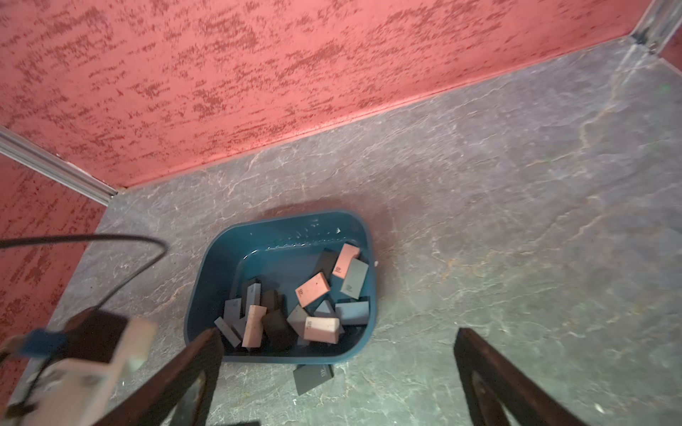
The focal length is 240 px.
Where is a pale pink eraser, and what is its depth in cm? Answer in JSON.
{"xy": [316, 287], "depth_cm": 31.9}
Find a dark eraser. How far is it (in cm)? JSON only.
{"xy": [311, 376], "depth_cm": 28.2}
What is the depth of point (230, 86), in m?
0.442
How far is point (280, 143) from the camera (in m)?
0.522
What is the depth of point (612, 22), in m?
0.392
